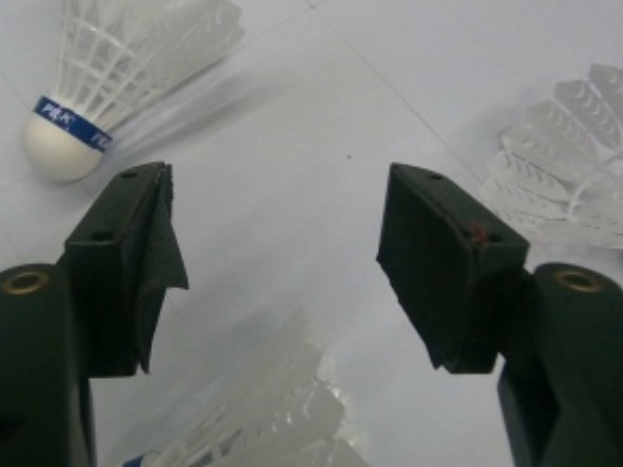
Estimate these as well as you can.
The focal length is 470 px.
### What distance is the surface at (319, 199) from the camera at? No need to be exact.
17cm

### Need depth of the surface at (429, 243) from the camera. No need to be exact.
9cm

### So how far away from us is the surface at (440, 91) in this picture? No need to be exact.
20cm

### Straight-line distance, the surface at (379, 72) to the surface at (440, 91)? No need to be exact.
3cm

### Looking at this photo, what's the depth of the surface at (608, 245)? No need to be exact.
16cm

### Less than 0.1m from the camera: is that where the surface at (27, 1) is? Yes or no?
no

